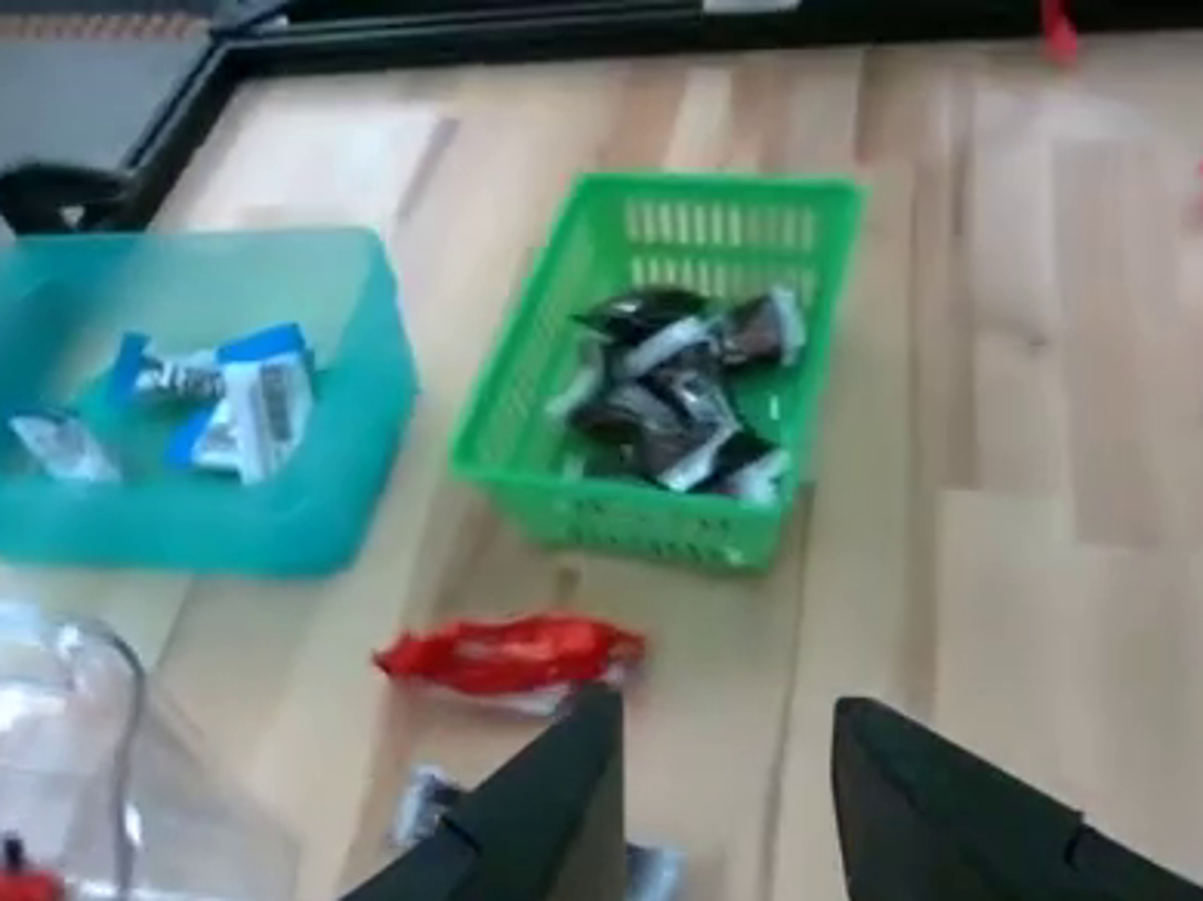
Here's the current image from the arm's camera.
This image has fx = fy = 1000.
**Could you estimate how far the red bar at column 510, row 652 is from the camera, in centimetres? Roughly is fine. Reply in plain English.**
The red bar at column 510, row 652 sits 32 centimetres from the camera.

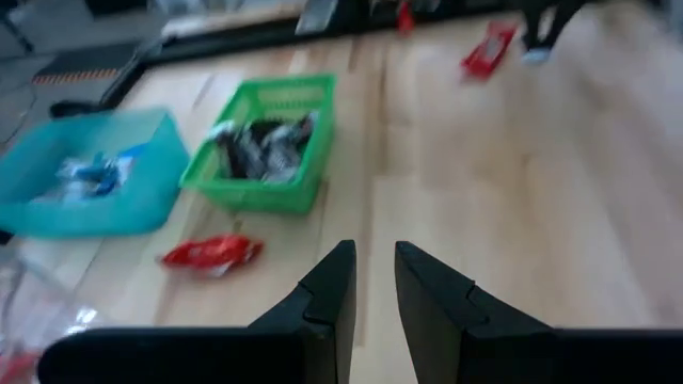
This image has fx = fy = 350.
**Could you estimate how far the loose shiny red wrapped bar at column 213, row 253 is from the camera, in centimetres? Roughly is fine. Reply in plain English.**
The loose shiny red wrapped bar at column 213, row 253 sits 29 centimetres from the camera.

